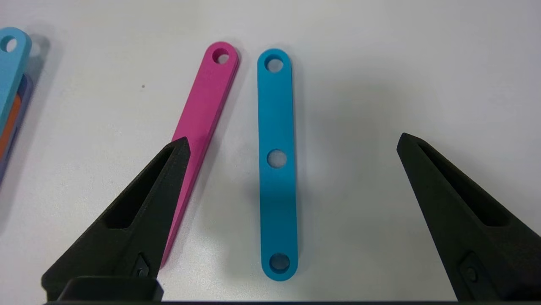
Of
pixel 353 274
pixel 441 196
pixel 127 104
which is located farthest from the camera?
pixel 127 104

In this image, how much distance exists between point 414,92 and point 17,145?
22.4 cm

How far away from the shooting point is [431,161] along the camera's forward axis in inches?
3.95

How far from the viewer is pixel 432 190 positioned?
9.8 centimetres

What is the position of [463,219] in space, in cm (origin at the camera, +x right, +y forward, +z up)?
(5.7, 8.1, -1.9)

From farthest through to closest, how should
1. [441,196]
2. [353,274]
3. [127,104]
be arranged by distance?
1. [127,104]
2. [353,274]
3. [441,196]

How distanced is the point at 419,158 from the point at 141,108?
0.466ft

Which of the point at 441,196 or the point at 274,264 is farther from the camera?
the point at 274,264

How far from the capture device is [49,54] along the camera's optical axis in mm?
163

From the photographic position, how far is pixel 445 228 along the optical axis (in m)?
0.091

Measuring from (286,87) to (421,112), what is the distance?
0.073 metres

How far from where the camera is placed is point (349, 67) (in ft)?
0.497

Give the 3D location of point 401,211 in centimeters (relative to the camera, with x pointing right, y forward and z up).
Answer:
(6.5, 13.8, -2.8)

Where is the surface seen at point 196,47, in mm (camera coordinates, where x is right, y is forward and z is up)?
(-44, 158, 63)

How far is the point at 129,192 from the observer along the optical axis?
90 millimetres

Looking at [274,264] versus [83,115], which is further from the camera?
[83,115]

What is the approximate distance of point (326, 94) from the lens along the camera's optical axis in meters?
0.150

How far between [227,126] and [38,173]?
109 mm

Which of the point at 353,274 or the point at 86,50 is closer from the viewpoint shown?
the point at 353,274

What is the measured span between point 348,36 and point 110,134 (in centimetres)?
14.5

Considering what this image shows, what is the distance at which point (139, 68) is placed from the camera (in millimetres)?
158

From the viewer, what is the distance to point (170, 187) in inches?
4.08

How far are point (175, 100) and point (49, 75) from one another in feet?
0.259
